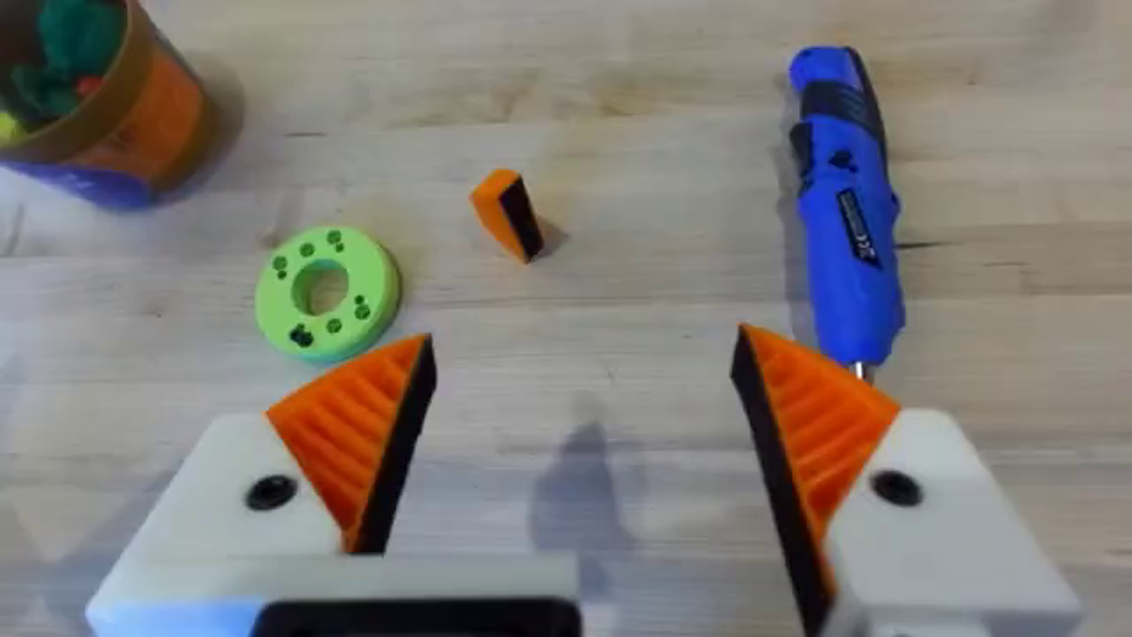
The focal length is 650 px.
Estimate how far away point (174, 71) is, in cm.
42.5
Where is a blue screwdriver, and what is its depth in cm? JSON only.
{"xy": [846, 197], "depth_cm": 36.5}
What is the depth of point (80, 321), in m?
0.441
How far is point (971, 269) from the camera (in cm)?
38.8
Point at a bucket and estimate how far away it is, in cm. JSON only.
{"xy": [119, 151], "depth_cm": 40.8}
